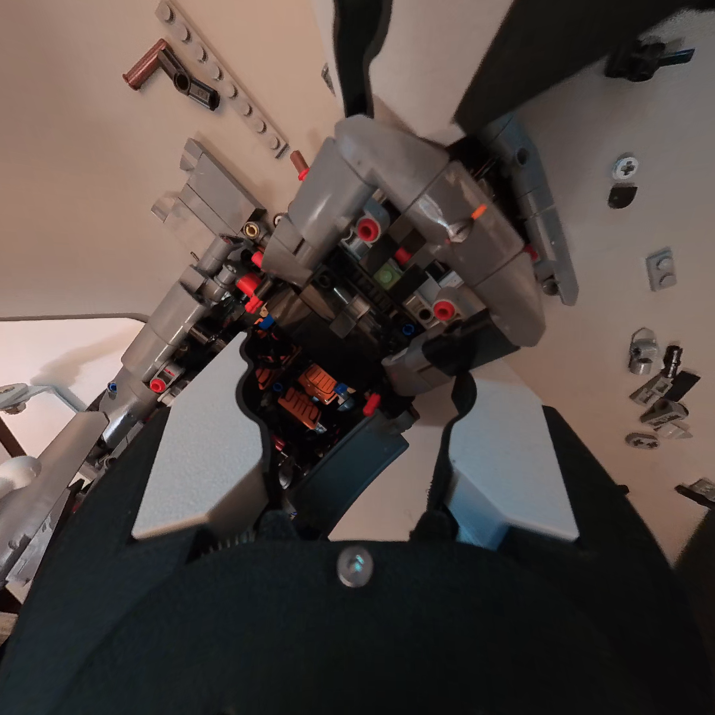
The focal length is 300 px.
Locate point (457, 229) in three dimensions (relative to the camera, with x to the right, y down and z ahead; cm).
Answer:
(2.2, -2.8, 6.6)

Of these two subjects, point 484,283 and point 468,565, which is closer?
point 468,565

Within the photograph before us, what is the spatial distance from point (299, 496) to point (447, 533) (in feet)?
0.274

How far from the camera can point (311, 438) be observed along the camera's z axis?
159 mm

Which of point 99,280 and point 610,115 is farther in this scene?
point 99,280

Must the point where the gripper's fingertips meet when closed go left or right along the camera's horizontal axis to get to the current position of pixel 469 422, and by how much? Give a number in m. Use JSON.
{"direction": "right", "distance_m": 0.030}

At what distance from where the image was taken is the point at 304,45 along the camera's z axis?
0.385ft

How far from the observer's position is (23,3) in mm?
123

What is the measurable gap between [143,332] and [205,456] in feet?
0.284

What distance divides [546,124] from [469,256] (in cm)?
9.7

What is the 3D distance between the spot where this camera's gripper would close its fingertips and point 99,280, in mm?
154

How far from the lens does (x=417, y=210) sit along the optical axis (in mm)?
67

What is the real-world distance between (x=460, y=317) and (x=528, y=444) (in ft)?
0.127

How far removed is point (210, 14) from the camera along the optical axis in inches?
4.60

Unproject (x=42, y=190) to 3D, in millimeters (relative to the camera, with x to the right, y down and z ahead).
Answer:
(-163, -86, 155)

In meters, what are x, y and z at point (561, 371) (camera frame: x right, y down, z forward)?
(0.109, 0.007, 0.161)

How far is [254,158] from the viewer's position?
137 millimetres

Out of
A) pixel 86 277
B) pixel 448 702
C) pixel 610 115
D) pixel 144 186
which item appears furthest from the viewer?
pixel 86 277

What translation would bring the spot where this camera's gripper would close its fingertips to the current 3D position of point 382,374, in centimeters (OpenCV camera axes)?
(1.1, 2.3, -2.2)

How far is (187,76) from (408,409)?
0.544 feet

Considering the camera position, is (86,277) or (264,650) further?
(86,277)

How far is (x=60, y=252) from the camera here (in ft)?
0.553

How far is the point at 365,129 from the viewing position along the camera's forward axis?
6.4cm

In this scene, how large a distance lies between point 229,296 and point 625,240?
0.177 m

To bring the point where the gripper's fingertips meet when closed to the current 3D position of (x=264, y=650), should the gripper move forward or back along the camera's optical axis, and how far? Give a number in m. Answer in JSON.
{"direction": "back", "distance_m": 0.111}

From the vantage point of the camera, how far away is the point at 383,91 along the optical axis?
2.39 inches

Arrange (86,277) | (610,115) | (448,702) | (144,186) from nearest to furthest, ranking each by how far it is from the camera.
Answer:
(448,702) < (610,115) < (144,186) < (86,277)
